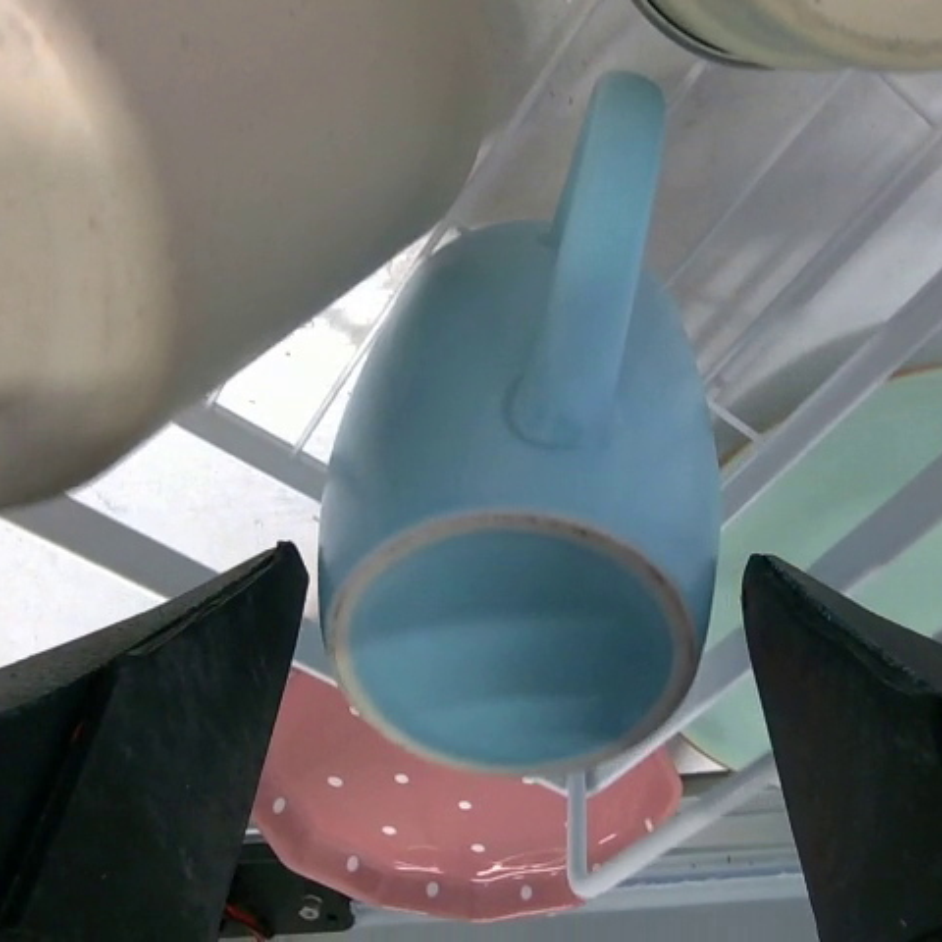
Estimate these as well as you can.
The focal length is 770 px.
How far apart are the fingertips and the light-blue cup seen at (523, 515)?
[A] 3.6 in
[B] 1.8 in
[B]

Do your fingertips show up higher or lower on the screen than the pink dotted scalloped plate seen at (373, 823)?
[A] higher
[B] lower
[A]

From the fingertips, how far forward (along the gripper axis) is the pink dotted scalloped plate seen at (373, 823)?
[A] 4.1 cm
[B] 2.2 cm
[B]

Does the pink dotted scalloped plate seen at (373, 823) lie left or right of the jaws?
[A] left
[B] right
[A]

